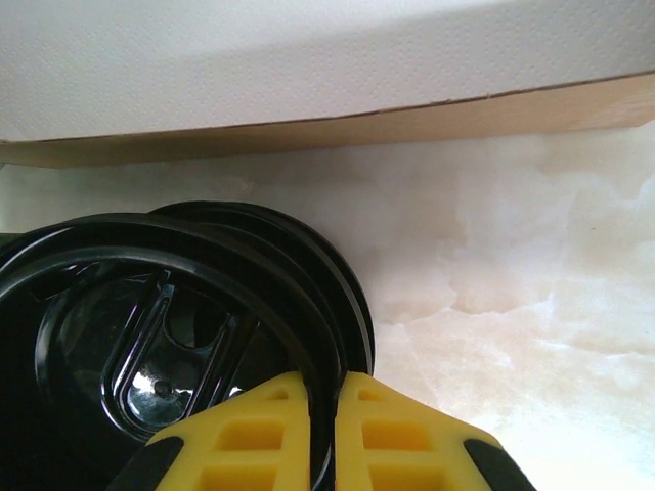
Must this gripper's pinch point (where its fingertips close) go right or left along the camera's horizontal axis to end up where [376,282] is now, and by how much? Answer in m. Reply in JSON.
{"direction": "right", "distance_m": 0.018}

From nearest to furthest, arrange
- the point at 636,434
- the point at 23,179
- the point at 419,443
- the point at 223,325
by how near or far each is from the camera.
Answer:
the point at 419,443, the point at 223,325, the point at 636,434, the point at 23,179

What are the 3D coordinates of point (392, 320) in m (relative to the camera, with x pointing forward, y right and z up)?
(0.136, 0.024, -0.024)

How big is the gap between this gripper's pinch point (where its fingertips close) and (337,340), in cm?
1.3

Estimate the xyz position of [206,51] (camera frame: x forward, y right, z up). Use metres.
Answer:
(0.114, -0.033, 0.056)

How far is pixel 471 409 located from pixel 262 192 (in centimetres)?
10.2

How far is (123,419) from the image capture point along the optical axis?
10.5 centimetres

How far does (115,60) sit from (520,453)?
17.9cm

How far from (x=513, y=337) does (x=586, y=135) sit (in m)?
0.065

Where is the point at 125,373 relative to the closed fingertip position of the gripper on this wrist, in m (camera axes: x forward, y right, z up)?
(0.010, -0.052, 0.002)

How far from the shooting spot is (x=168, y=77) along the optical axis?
0.385ft

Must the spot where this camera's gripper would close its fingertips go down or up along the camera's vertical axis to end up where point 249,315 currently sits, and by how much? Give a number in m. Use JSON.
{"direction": "up", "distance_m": 0.018}

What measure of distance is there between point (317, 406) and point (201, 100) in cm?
8.9

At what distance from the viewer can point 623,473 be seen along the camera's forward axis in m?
0.125

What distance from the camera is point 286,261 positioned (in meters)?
0.098

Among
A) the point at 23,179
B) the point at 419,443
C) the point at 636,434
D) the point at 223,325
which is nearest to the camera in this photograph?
the point at 419,443

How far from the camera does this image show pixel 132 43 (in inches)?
4.67

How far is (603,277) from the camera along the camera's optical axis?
0.395ft

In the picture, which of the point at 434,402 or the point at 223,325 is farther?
the point at 434,402

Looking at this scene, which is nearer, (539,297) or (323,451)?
(323,451)

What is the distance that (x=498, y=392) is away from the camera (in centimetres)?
13.1

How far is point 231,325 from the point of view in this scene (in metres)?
0.099

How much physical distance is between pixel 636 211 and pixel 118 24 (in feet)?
0.535

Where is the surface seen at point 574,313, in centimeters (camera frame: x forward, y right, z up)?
(12.3, 7.8, -2.0)

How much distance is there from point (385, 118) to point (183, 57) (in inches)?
2.72

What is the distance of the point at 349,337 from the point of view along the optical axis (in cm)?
10.8

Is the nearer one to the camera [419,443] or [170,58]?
[419,443]
